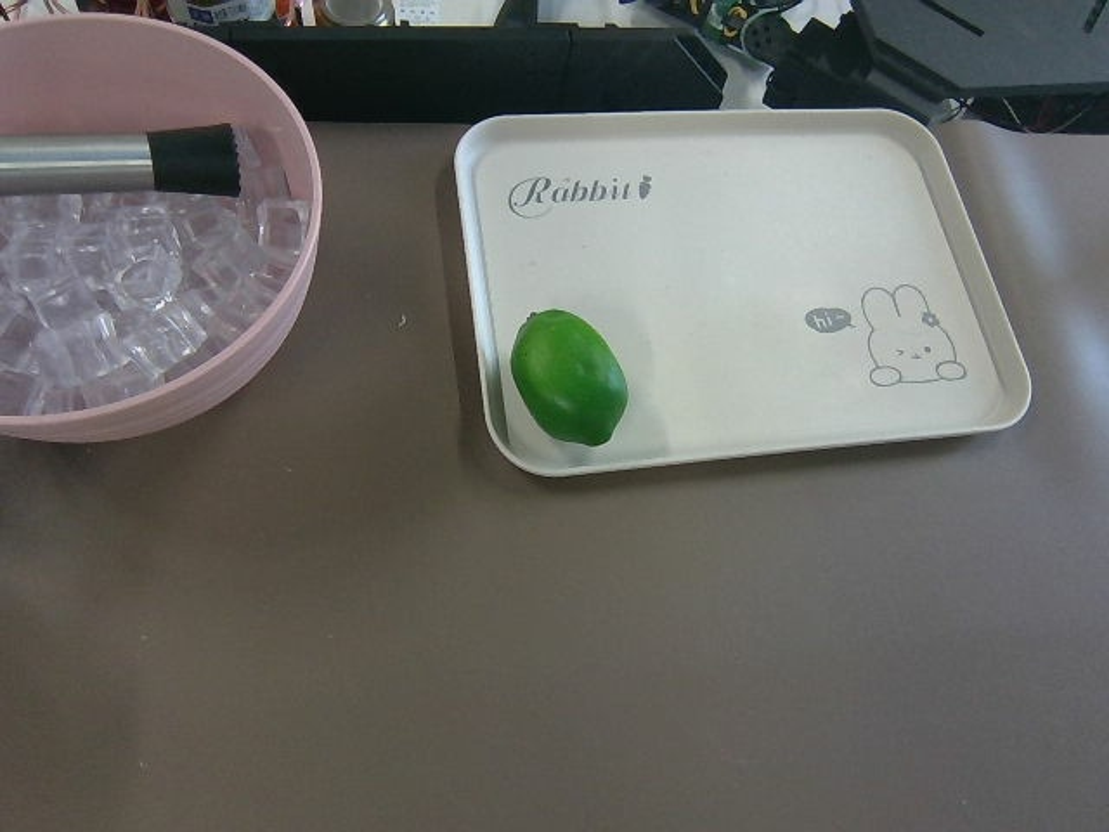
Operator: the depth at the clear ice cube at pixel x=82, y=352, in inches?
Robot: Looks like 12.7 inches.
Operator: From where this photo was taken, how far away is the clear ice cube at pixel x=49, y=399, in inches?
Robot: Around 12.5 inches.
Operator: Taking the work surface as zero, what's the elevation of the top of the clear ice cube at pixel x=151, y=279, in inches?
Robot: Its top is 2.7 inches up.
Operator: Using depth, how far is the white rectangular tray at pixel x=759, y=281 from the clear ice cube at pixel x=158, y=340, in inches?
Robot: It comes to 12.4 inches.
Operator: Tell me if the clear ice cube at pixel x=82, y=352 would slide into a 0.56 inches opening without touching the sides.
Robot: nope
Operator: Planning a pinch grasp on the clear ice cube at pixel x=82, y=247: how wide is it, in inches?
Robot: I'd put it at 0.7 inches.
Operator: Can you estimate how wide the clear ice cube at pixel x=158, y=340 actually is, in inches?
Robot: Somewhere near 1.2 inches.
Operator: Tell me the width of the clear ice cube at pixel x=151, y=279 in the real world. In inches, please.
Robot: Maybe 1.3 inches.
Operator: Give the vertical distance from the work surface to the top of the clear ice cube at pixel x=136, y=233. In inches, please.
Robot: It reaches 2.5 inches.
